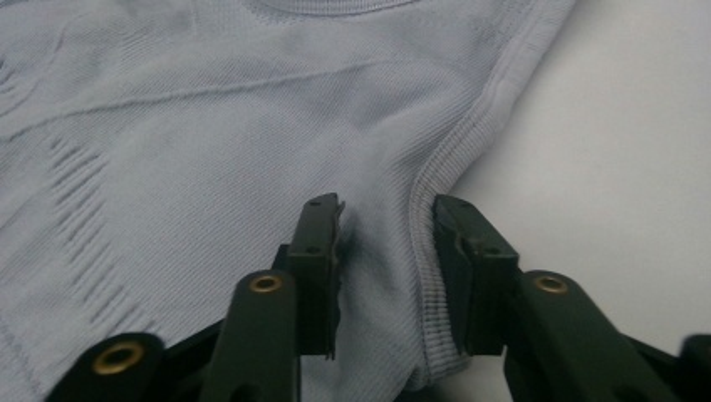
[INFO] nearer item, the cloth near (208, 126) vs the point at (275, 218): The point at (275, 218)
[INFO] deeper of the point at (186, 71) and the point at (386, 126): The point at (186, 71)
[INFO] deeper of the point at (111, 262) and the point at (134, 175): The point at (134, 175)
